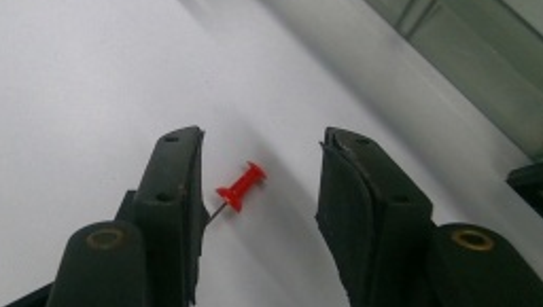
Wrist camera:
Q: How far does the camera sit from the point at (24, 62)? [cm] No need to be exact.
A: About 14 cm
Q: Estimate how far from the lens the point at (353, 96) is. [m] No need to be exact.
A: About 0.13 m
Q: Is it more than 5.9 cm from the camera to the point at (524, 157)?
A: Yes
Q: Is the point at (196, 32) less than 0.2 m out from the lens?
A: Yes
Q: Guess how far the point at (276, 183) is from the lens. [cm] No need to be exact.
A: About 13 cm
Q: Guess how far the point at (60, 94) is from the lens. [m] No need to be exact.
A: About 0.13 m
